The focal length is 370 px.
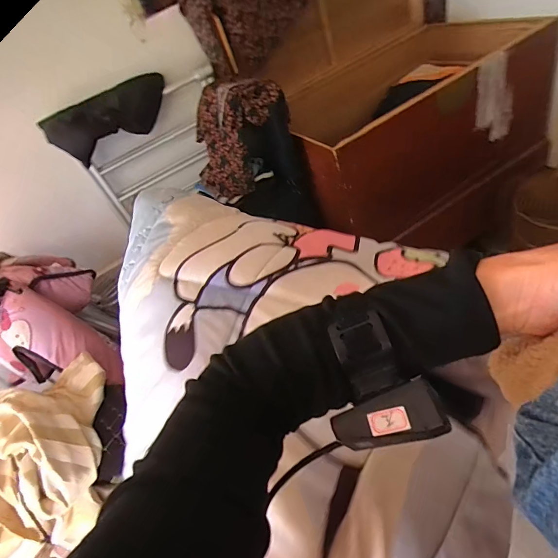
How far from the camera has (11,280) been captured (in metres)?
1.012

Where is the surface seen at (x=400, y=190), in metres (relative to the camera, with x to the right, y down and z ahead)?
(0.442, -0.322, 1.358)

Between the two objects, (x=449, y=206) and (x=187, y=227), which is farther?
(x=449, y=206)

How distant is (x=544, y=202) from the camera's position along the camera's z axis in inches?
55.54

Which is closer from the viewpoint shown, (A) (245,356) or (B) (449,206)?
(A) (245,356)

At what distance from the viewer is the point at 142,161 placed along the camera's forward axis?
4.832 feet

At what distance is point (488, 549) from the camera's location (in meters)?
0.421

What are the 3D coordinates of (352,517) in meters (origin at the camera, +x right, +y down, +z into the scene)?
(0.074, 0.243, 0.378)

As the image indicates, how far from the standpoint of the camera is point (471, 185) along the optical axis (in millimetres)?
1496

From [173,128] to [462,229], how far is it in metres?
1.245

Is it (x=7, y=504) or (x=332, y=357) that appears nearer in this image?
(x=332, y=357)

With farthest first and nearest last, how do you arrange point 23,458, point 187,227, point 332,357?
point 23,458
point 187,227
point 332,357

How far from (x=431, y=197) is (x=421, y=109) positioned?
34.4cm

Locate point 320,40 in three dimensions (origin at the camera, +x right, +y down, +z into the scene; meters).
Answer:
(0.180, -1.036, 1.614)

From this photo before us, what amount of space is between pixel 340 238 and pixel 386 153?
0.765 metres

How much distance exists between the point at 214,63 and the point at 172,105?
0.244m

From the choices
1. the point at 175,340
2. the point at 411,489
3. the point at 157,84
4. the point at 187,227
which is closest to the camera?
the point at 411,489

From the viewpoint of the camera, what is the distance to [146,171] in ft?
4.862

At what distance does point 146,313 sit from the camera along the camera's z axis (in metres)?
0.544

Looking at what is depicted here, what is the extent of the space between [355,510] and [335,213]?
1.058m

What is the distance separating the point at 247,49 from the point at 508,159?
3.724 feet

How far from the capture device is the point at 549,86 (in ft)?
4.737

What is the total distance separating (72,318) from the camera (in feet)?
3.485
